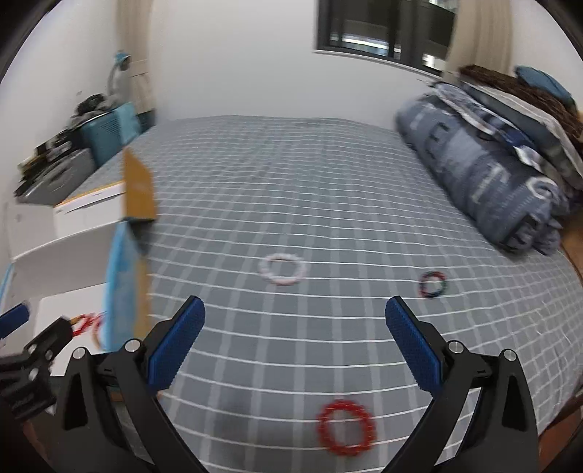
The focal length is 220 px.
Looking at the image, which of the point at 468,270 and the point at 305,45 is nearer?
the point at 468,270

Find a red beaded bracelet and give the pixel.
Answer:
(345, 426)

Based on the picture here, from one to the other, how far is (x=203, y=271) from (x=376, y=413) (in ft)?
1.100

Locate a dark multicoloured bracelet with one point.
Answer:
[432,284]

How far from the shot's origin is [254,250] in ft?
1.319

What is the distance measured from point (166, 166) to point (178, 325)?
82.4cm

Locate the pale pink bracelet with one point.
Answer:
[281, 268]

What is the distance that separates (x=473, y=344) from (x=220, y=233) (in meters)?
0.510

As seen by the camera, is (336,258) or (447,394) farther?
(336,258)

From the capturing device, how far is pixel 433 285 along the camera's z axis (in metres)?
0.347

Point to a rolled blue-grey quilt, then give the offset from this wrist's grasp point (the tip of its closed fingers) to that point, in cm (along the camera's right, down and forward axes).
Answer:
(481,174), offset (51.3, -21.3, 32.5)

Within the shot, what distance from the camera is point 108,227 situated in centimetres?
24.8

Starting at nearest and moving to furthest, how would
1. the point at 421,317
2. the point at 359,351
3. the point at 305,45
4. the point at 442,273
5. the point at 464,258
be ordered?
the point at 359,351
the point at 421,317
the point at 442,273
the point at 464,258
the point at 305,45

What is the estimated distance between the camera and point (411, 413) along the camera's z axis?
187 millimetres

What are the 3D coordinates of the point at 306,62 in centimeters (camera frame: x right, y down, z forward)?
(4.5, -86.2, 86.1)

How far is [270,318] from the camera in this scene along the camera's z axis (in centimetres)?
29.6

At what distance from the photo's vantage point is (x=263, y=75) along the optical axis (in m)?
0.916

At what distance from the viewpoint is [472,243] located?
0.447m

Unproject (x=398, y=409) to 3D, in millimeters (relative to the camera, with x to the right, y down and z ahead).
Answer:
(125, 212, 195)

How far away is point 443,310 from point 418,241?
18.2 cm

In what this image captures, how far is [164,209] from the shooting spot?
494 mm
